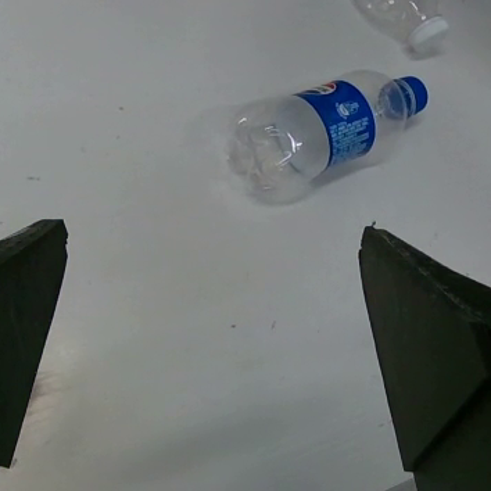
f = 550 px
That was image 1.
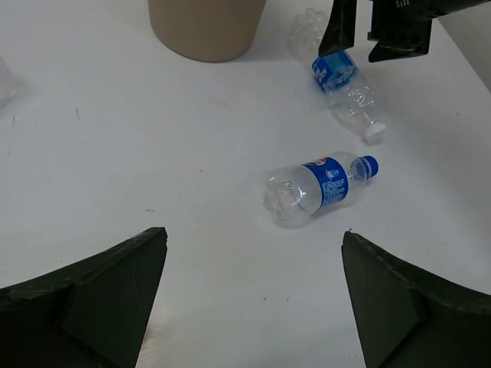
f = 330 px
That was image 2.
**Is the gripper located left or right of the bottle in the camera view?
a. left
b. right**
a

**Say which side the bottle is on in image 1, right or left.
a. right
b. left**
a

